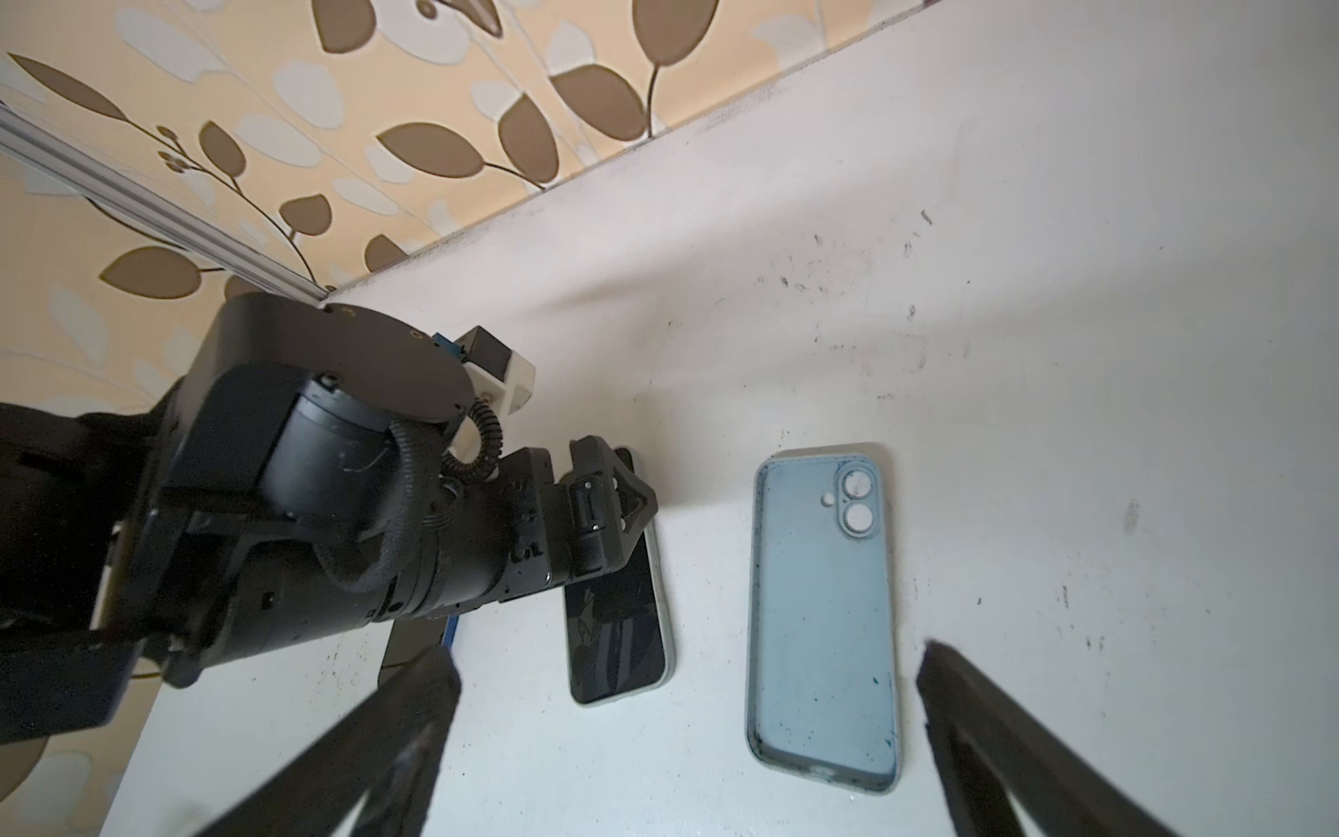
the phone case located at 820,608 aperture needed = 7.5 cm.
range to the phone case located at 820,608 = 25.3 cm.
